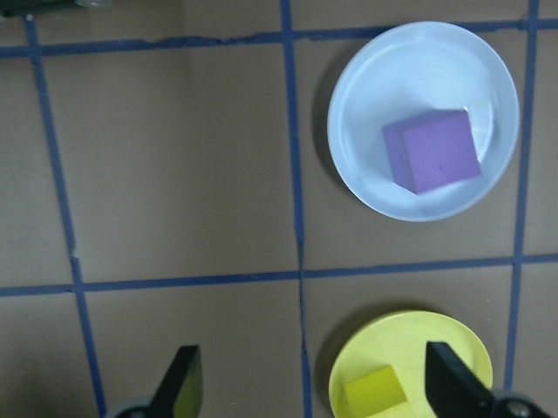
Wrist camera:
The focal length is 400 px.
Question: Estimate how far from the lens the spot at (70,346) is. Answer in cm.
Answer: 45.4 cm

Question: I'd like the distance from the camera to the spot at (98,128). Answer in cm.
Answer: 39.9 cm

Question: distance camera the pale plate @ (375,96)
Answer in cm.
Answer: 39.3 cm

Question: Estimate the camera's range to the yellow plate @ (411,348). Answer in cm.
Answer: 45.6 cm

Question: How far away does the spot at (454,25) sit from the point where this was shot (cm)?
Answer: 37.3 cm

